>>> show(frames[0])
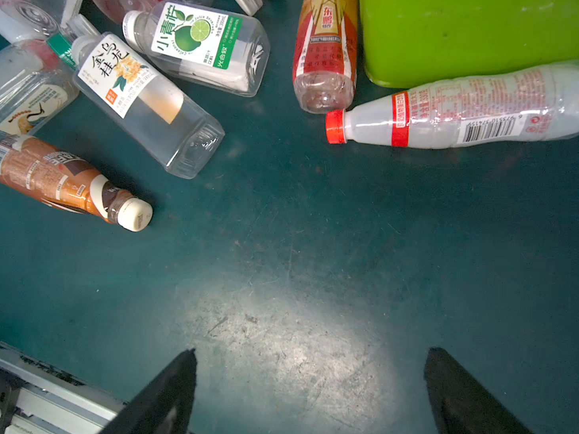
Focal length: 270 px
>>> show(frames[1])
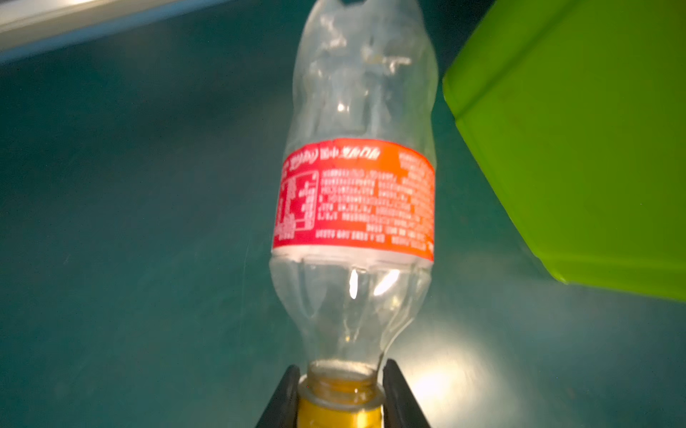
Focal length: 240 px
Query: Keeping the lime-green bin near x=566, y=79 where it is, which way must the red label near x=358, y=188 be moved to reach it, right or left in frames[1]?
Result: Right.
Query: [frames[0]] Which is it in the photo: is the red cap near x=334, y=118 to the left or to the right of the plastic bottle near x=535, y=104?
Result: Left.
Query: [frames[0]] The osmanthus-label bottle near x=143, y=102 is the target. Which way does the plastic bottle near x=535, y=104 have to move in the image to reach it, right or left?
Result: Left.
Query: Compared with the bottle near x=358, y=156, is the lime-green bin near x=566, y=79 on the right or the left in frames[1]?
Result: Right.
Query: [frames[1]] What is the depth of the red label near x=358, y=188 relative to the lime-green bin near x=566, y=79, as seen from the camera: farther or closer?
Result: Closer.
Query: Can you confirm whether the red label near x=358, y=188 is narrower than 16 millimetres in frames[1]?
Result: No.
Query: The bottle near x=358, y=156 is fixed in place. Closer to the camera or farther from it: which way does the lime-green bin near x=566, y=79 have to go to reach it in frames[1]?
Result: Closer.
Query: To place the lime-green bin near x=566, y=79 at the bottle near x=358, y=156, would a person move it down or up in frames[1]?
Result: Down.
